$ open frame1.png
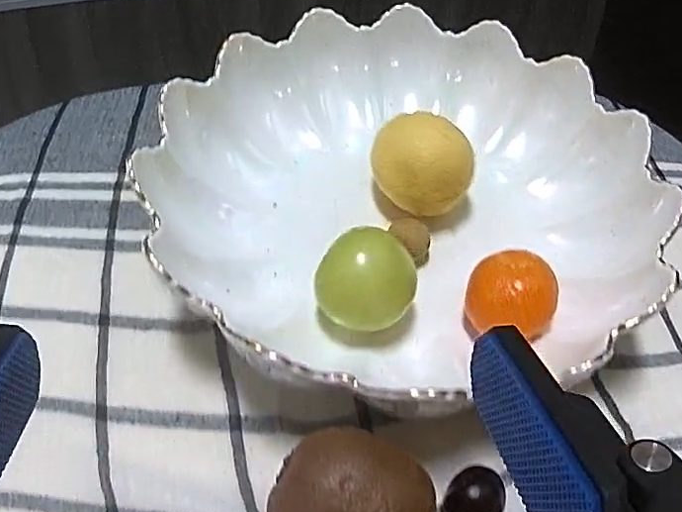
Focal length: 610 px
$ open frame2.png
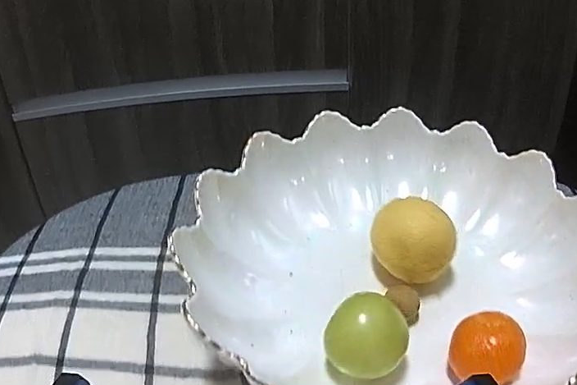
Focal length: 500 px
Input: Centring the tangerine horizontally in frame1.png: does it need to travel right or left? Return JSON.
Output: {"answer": "left"}
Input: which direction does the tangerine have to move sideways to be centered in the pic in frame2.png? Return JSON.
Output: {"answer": "left"}
